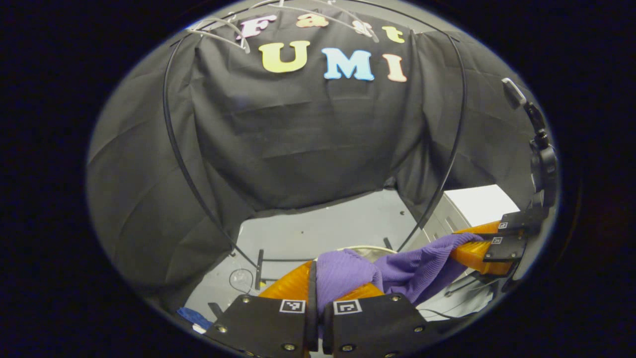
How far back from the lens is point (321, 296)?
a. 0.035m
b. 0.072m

b. 0.072m

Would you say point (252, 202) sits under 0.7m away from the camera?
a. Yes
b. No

b. No

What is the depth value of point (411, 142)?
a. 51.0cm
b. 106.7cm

b. 106.7cm

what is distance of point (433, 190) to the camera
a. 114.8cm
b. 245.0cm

a. 114.8cm

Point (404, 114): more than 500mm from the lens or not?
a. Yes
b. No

a. Yes

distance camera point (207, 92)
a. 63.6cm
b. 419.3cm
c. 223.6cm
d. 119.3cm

a. 63.6cm

